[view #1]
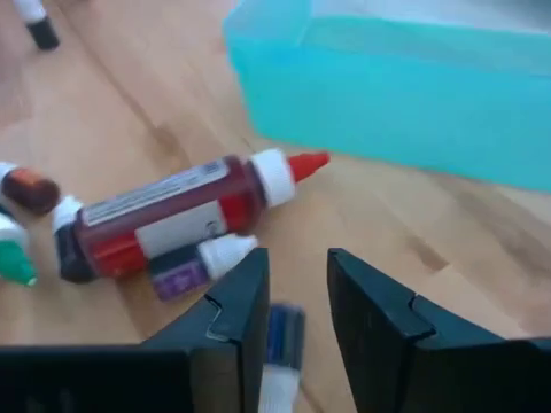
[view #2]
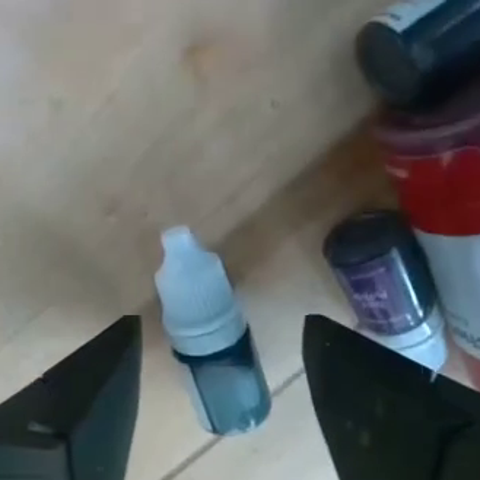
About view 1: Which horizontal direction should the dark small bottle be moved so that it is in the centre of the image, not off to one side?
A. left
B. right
B

